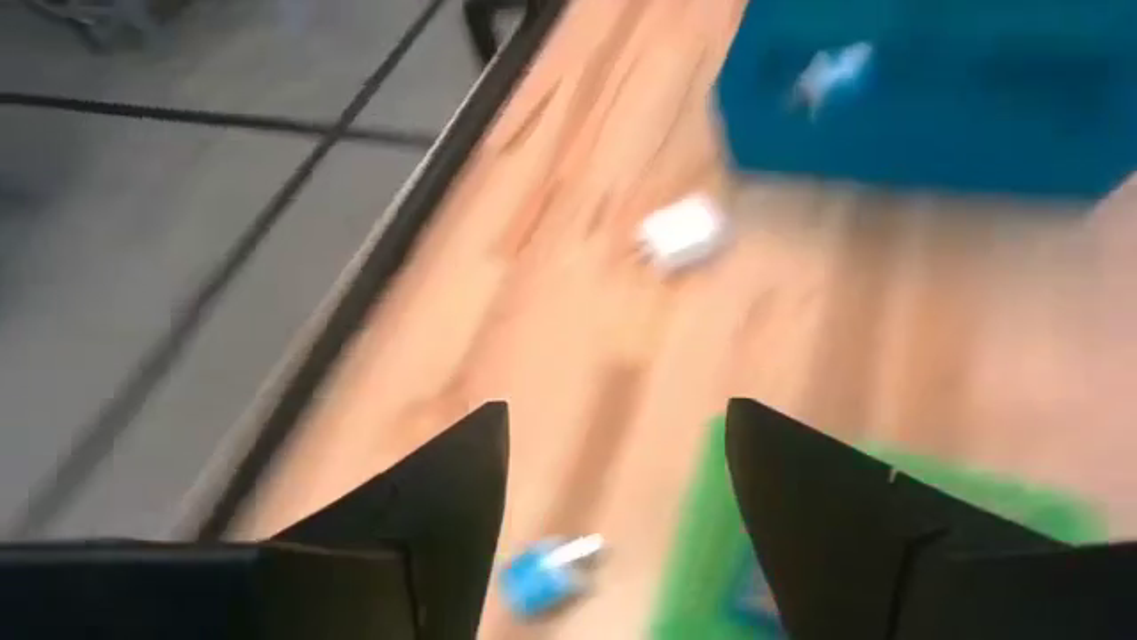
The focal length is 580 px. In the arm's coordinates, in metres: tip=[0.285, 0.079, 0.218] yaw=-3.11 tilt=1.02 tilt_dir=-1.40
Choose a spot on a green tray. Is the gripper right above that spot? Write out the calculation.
Green tray: at (693, 605)
Where the gripper would land: (697, 636)
Gap right in the image ≈ 0.000 m
Gap up in the image ≈ 0.014 m
Image right, in the arm's axes = (cos(yaw), sin(yaw)) = (cos(-3.11), sin(-3.11)) = (-1.000, -0.032)
Image up, in the arm's axes = (-sin(yaw), cos(yaw)) = (0.032, -1.000)
Move = gap right × image right + gap up × image up = 0.000 × (-1.000, -0.032) + 0.014 × (0.032, -1.000) = (0.000, -0.014) m
New position = tip + move = (0.285, 0.079) + (0.000, -0.014) = (0.285, 0.065) m
Distance to move = √(0.000² + (-0.014)²) = 0.014 m
Lined up (within 0.02 m)? 0.014 < 0.02, so yes
